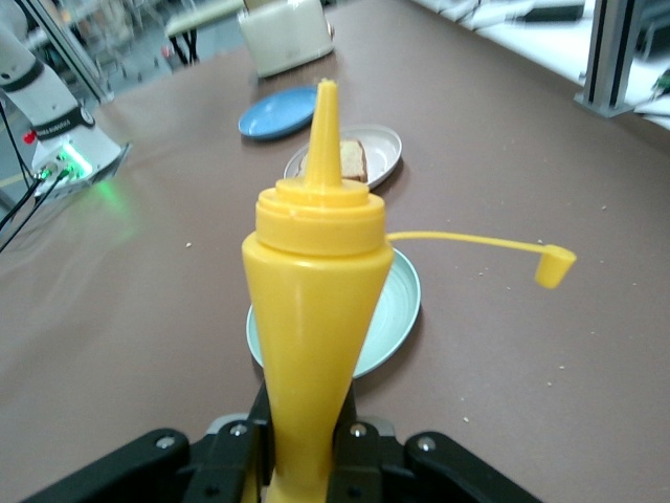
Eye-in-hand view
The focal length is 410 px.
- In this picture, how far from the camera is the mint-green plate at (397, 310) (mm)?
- Estimated at 430 mm.
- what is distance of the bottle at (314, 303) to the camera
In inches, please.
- About 3.9 in.
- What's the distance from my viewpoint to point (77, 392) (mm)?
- 494 mm.
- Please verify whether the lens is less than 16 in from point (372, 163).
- Nope.
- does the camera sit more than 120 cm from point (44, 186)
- Nope.
